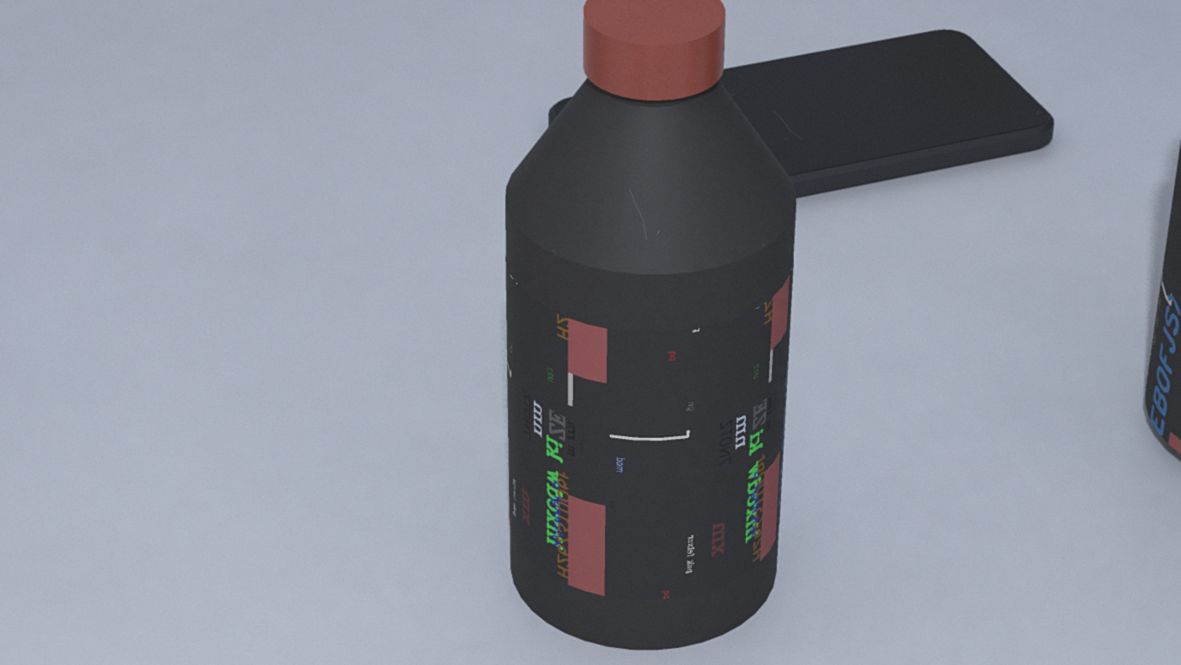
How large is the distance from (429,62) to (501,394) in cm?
18.1

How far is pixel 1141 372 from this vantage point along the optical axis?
2.427 feet

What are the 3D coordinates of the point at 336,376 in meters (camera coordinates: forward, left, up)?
(0.736, 0.067, -0.012)

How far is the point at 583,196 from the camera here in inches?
23.31

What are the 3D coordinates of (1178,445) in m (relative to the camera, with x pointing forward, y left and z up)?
(0.699, -0.147, -0.028)

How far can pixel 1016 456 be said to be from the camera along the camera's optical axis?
709 millimetres

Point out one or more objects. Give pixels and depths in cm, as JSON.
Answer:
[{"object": "bottle", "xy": [648, 341], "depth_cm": 59.8}]

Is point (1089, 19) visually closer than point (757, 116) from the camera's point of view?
No

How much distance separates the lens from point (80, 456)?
707 millimetres

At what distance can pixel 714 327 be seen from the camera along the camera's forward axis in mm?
599

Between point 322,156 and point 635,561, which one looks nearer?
point 635,561

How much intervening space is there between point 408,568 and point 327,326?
10.7cm

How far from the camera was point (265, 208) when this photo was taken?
2.644ft

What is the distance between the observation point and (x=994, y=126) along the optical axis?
830 millimetres

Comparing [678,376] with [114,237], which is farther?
[114,237]

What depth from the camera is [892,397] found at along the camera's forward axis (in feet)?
2.395

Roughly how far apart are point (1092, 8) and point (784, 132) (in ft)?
0.467

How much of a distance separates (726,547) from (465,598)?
0.067 metres
